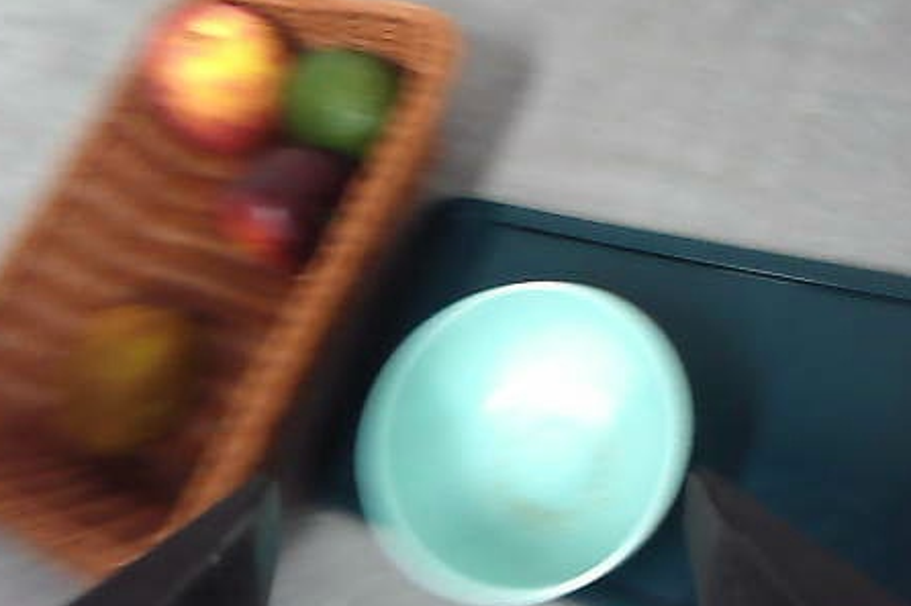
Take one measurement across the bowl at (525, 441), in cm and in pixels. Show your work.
True size: about 12.6 cm
Edge pixels: (523, 284), (523, 604)
Size in pixels = 604 - 284 = 320 px
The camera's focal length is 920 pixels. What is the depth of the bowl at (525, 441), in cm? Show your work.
Depth = focal length * true size / size in pixels = 920 * 12.6 / 320 = 36.2 cm
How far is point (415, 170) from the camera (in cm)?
45.3
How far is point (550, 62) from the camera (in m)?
0.488
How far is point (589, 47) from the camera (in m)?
0.484
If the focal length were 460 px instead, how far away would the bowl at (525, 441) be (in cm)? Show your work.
Depth = focal length * true size / size in pixels = 460 * 12.6 / 320 = 18.1 cm
